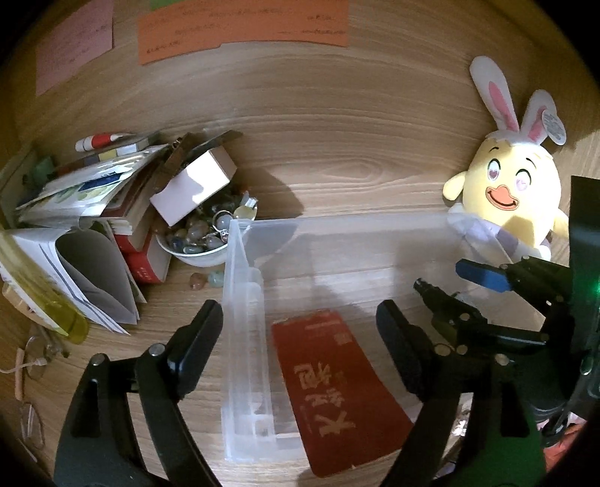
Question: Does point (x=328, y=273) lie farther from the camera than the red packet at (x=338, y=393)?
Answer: yep

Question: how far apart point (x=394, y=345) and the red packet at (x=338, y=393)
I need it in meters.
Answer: Looks like 0.047 m.

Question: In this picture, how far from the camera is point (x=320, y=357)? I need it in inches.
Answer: Its depth is about 5.2 in.

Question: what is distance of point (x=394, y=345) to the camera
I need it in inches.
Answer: Maybe 3.5 in.

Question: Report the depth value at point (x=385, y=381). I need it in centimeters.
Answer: I'd say 16.0 cm.

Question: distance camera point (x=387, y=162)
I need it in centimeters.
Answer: It's 26.6 cm away.

